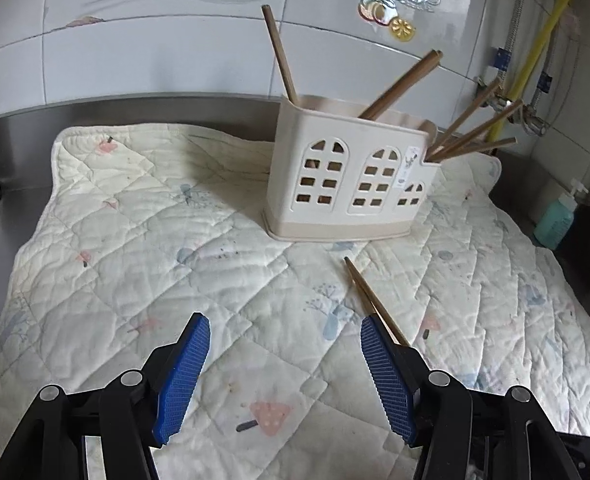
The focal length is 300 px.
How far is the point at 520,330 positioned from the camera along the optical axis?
10.69 inches

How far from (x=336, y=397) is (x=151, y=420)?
166 mm

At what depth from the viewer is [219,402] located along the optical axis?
0.176 m

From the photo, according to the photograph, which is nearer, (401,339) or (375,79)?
(401,339)

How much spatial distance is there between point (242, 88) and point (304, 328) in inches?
12.34

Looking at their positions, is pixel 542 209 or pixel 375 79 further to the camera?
pixel 542 209

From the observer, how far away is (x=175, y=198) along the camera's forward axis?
0.345 m

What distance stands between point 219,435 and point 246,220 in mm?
230

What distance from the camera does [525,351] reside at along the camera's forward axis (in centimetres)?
24.7

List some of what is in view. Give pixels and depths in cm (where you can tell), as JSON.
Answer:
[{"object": "cream utensil holder", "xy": [350, 171], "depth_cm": 28.3}, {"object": "quilted mat", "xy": [146, 239], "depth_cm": 28.2}, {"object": "steel counter", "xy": [14, 160]}, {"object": "teal soap bottle", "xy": [556, 219]}]

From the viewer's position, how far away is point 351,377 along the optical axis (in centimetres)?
21.1

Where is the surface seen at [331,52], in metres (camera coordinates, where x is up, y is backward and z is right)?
(0.258, -0.355, 0.052)

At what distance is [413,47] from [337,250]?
1.104 ft

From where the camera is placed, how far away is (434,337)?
0.826 feet

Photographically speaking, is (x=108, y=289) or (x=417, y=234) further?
(x=417, y=234)

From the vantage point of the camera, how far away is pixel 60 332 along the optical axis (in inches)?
7.04

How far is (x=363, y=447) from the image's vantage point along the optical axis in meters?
0.168

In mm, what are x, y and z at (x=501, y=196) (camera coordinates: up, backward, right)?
(104, -589, 495)
